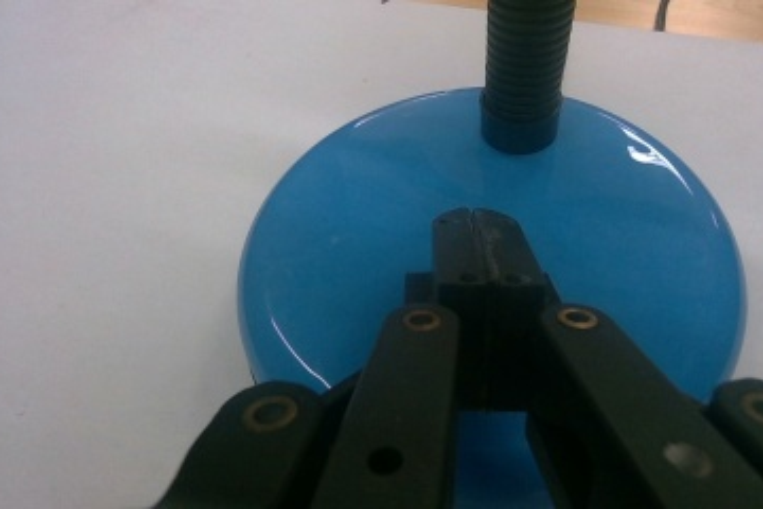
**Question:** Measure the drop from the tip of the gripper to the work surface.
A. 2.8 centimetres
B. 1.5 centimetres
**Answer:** A.

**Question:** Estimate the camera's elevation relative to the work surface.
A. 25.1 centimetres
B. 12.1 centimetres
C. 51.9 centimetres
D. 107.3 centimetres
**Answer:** B.

